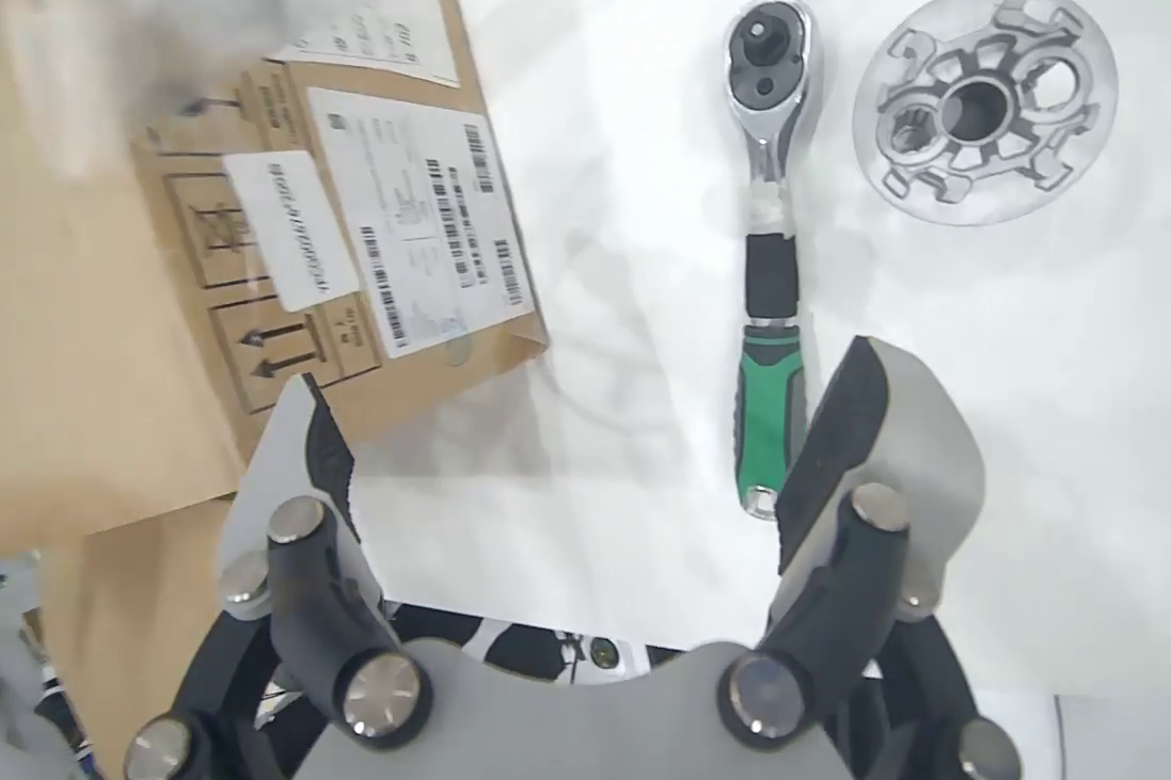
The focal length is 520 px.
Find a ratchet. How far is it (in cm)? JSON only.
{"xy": [773, 61], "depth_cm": 17.3}
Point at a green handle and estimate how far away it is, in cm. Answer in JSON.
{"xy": [769, 413], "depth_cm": 20.8}
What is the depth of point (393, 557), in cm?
42.4
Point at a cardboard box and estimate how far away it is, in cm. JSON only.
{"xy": [124, 327], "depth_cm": 13.8}
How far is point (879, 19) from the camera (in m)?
0.170
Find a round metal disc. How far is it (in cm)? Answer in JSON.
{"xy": [986, 104], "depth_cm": 12.2}
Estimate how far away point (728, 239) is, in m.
0.217
